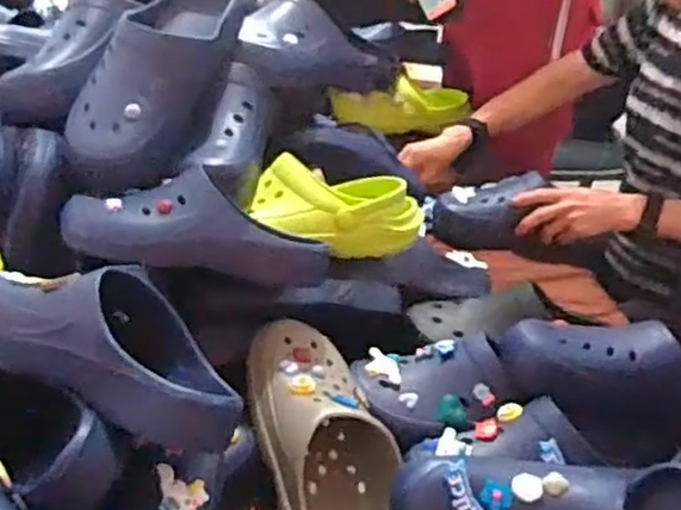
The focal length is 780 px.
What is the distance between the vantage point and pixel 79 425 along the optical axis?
50.7 centimetres

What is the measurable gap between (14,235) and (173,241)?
17.3cm

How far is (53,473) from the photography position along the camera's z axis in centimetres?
48.8

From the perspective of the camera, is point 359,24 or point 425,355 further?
point 359,24

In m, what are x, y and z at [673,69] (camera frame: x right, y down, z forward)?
(0.481, -0.264, 1.220)

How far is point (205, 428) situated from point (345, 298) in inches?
16.30

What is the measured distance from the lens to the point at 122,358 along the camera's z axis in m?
0.52

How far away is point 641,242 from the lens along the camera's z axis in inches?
51.27

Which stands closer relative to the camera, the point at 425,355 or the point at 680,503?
the point at 680,503

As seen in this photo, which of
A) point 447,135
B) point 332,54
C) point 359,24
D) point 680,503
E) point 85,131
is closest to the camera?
point 680,503

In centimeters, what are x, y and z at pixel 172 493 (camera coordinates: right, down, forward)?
(-12.0, 17.0, 52.9)

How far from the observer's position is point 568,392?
31.63 inches

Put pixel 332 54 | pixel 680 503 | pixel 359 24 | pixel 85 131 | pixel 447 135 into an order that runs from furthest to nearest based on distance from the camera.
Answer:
pixel 359 24, pixel 447 135, pixel 332 54, pixel 85 131, pixel 680 503

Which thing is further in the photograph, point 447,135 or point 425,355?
point 447,135

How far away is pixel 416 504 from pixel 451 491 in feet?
0.10

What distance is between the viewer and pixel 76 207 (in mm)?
833

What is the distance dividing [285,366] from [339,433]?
9.7 centimetres

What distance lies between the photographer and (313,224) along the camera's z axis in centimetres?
85.6

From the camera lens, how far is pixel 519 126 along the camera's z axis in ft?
4.73

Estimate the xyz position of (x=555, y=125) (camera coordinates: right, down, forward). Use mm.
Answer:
(383, -227, 1483)

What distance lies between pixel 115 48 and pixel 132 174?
13.2 centimetres

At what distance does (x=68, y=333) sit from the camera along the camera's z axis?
54.5 cm

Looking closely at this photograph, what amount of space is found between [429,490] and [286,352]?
209 millimetres
